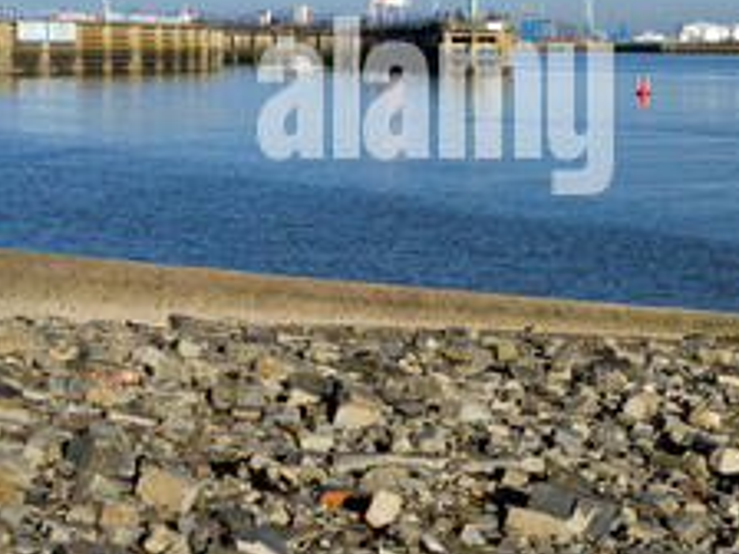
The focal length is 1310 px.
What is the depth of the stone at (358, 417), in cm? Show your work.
Edges: (333, 419), (384, 419)
Physical span ~ 32.3 cm
Span in the image = 384 - 333 = 51 px
Depth = focal length * physical span / span in the image = 1310 * 32.3 / 51 = 829.7 cm
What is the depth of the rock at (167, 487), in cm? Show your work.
Edges: (135, 481), (195, 501)
Physical span ~ 30.8 cm
Span in the image = sqrt((195 - 135)**2 + (501 - 481)**2) = 63 px
Depth = focal length * physical span / span in the image = 1310 * 30.8 / 63 = 640.4 cm
